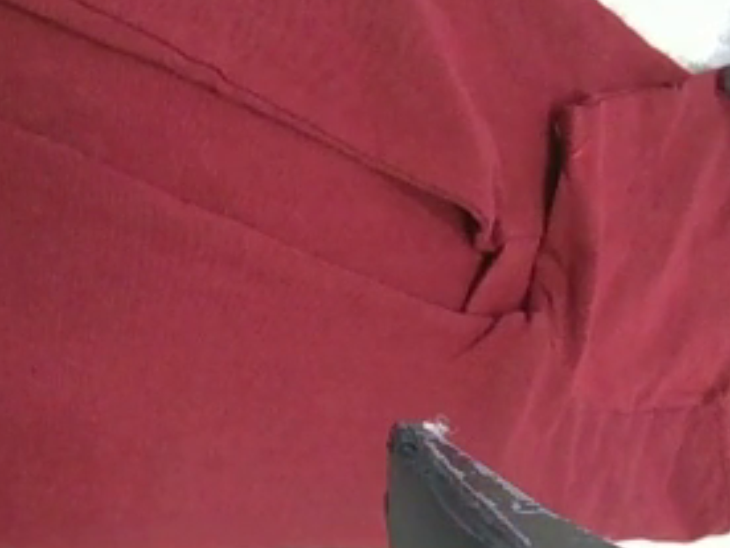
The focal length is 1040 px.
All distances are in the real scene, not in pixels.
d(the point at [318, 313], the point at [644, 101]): 9 in
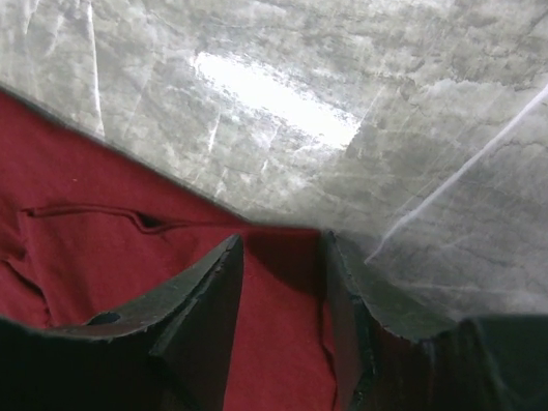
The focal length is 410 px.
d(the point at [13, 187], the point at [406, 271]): 9 in
